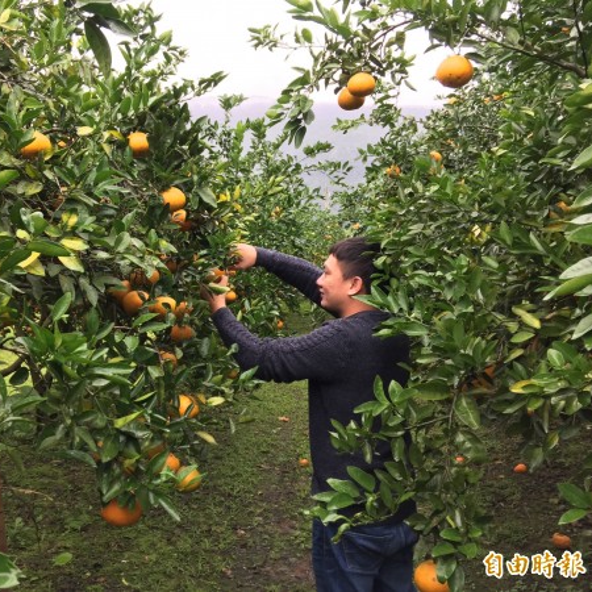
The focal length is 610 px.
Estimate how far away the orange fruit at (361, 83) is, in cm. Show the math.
Endpoints: (346, 84), (376, 84)
Physical span: about 9.7 cm
Span in pixels = 376 - 346 = 30 px
Depth = focal length * physical span / span in pixels = 610 * 9.7 / 30 = 197.2 cm
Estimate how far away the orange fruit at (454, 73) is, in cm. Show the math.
Endpoints: (435, 72), (473, 72)
Physical span: about 13.7 cm
Span in pixels = 473 - 435 = 38 px
Depth = focal length * physical span / span in pixels = 610 * 13.7 / 38 = 219.9 cm
